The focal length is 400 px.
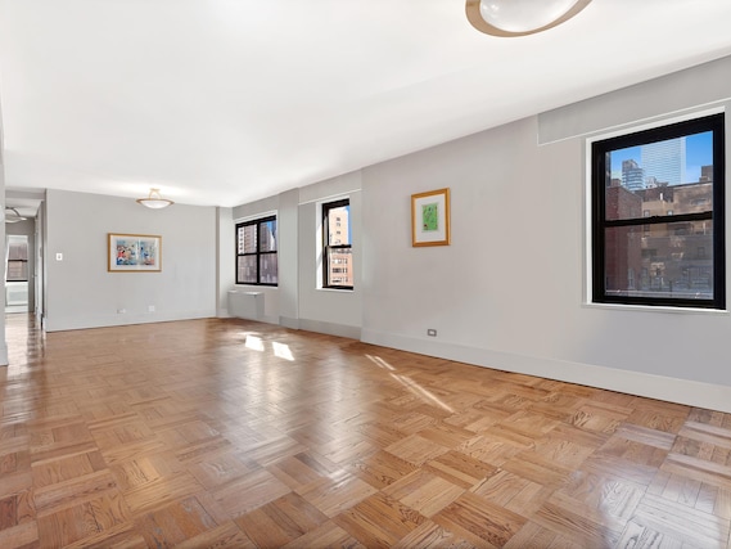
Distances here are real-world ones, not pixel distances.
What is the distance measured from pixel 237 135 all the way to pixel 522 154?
2889 millimetres

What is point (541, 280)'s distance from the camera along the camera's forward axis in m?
3.63

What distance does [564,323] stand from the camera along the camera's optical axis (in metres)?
3.48

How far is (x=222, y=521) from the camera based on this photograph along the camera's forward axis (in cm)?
160

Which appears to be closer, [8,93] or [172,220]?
[8,93]

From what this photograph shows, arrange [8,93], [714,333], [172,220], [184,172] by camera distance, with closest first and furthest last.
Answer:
[714,333] < [8,93] < [184,172] < [172,220]

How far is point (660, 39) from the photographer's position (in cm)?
246

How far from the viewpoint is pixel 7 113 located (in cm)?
368

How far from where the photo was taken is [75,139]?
4.40 metres

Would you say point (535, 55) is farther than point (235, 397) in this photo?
No

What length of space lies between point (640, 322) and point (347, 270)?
3.96 metres

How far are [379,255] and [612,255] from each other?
277 cm

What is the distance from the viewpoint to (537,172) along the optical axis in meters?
3.66

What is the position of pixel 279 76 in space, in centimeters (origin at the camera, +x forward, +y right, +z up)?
(301, -63, 146)

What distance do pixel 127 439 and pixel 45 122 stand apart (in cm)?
323

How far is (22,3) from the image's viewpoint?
2.19m

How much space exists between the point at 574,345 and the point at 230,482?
2881 mm

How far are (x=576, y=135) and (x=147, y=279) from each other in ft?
25.1

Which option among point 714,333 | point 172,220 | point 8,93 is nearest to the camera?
point 714,333

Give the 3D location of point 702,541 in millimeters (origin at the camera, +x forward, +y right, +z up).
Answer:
(1409, 1210, -960)

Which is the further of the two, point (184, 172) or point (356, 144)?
point (184, 172)

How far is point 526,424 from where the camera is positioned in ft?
8.27

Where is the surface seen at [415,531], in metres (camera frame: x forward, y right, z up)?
(1.52, 0.19, -0.97)
